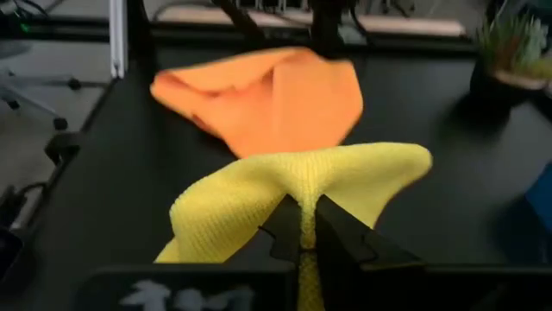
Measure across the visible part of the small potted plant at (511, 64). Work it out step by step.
Physical size ≈ 13.5 cm
Endpoints: (511, 18), (511, 107)
Size in the image = 107 - 18 = 89 px
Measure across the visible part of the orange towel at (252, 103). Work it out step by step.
Physical size ≈ 27.7 cm
Endpoints: (177, 112), (360, 92)
Size in the image = √((360 - 177)² + (112 - 92)²) = 184 px
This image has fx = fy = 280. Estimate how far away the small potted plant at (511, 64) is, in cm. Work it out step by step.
Distance = focal length × physical size / size in the image = 280 × 13.5 / 89 = 42.5 cm
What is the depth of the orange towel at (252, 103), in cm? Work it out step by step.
Distance = focal length × physical size / size in the image = 280 × 27.7 / 184 = 42.2 cm
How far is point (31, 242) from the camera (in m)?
0.258
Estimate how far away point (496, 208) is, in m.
0.328
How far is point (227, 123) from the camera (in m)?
0.360
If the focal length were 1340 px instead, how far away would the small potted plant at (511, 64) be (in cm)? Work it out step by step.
Distance = focal length × physical size / size in the image = 1340 × 13.5 / 89 = 203.3 cm
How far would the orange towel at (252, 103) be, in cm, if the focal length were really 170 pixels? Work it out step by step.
Distance = focal length × physical size / size in the image = 170 × 27.7 / 184 = 25.6 cm
